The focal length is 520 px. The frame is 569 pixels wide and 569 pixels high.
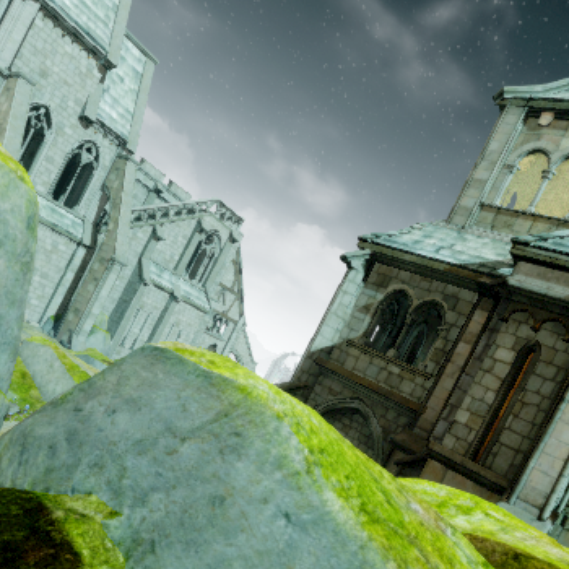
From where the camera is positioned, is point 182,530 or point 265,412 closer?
point 182,530

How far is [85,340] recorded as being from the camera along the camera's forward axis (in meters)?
29.8

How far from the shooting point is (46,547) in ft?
5.53

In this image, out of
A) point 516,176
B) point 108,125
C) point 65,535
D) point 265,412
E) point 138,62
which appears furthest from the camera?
point 138,62

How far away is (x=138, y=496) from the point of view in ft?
6.66

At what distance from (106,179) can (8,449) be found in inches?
1316

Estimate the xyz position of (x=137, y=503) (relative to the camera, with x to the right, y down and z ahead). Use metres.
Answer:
(-0.60, 0.90, 2.01)

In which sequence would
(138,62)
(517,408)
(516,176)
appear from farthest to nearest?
(138,62)
(516,176)
(517,408)

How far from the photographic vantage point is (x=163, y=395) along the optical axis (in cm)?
230

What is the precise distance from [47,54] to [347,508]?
3337 cm

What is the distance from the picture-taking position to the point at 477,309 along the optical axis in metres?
12.5

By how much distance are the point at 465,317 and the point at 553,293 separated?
3.30 meters

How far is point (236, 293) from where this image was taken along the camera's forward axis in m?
50.0

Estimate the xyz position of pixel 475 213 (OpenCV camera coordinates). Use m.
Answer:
(5.32, -1.83, 15.01)

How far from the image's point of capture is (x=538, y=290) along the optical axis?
9.78 metres

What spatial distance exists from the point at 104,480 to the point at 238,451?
0.60 metres

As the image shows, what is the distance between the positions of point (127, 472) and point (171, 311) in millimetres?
37614

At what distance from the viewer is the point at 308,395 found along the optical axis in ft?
46.7

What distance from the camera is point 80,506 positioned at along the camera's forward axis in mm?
1986

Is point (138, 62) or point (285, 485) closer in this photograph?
point (285, 485)

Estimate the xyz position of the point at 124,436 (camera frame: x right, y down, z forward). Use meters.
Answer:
(-0.70, 0.68, 2.20)

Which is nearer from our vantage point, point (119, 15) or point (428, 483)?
point (428, 483)

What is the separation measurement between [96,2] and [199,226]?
14.6 m
